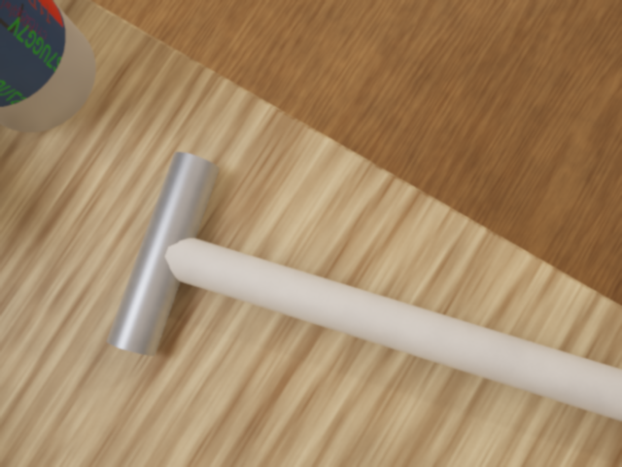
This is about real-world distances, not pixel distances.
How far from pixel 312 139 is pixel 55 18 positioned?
15.4 cm

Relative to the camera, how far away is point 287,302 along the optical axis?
1.048 ft

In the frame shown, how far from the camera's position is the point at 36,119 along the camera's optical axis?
0.36 meters

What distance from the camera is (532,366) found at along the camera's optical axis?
0.996ft

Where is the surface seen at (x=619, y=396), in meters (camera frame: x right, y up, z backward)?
(0.151, -0.080, -0.298)

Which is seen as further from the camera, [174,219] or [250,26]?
[250,26]

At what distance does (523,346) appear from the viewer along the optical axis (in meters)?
0.31

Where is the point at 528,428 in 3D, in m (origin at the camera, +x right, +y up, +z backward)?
(0.115, -0.103, -0.322)

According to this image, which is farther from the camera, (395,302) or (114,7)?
(114,7)

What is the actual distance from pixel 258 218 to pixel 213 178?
34mm

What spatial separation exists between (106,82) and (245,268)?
0.15 meters

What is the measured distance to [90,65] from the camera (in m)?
0.37

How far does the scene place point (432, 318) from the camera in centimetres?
31.4

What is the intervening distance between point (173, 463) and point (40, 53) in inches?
9.02

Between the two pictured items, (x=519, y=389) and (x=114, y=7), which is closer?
(x=519, y=389)

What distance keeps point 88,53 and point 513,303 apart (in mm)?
289

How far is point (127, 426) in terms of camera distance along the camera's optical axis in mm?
338

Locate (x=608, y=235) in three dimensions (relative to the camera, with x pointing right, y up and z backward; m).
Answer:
(0.530, -0.004, -1.086)

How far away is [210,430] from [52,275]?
12.8 cm

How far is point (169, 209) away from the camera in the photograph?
0.33 meters

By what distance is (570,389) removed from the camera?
0.30 metres
